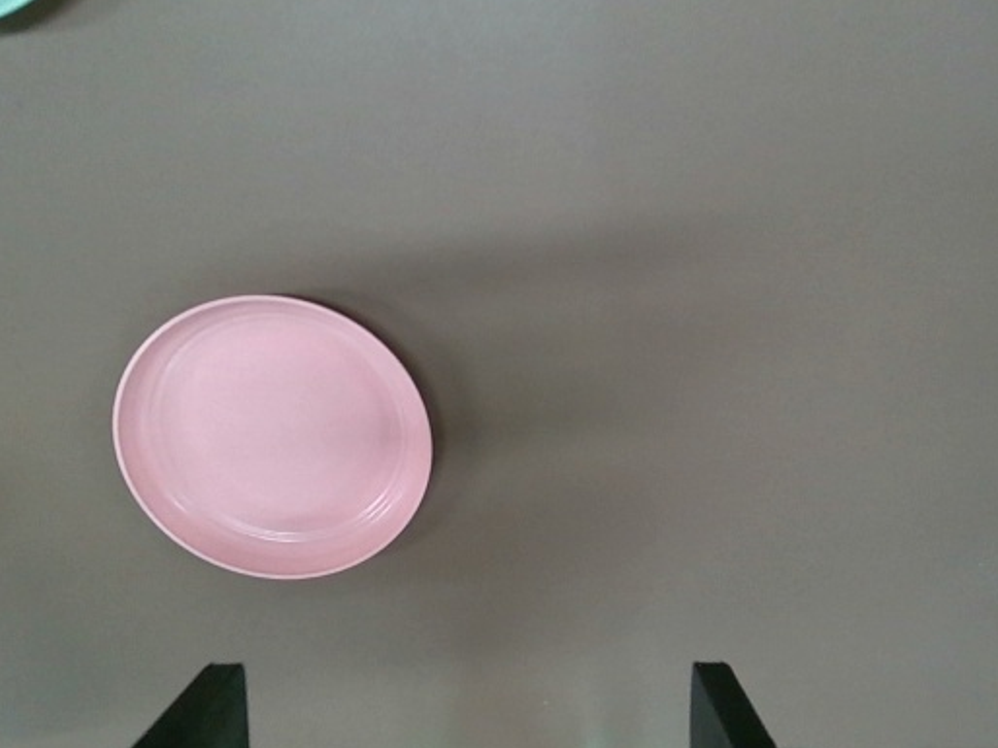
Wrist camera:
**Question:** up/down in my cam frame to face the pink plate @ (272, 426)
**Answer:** Up.

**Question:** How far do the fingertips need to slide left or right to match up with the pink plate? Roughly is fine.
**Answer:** Left: 151mm.

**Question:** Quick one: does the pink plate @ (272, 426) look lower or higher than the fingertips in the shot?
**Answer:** Higher.

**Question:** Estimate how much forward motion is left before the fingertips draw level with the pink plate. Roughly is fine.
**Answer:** 330mm.

